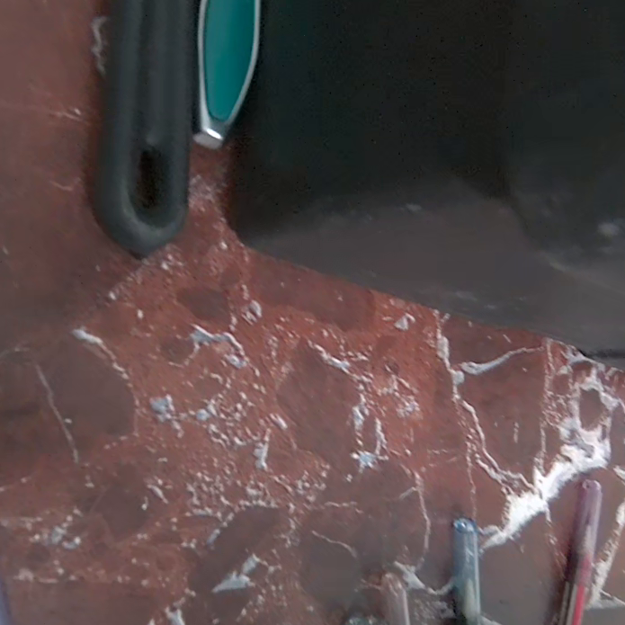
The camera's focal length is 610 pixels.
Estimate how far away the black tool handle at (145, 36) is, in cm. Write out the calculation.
Physical size ≈ 2.2 cm
Edge pixels: (106, 34), (194, 40)
Size in the image = sqrt((194 - 106)^2 + (40 - 34)^2) = 88 px
Distance = focal length * physical size / size in the image = 610 * 2.2 / 88 = 15.2 cm
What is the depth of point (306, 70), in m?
0.15
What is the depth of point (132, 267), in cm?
16.2
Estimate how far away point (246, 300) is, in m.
0.18
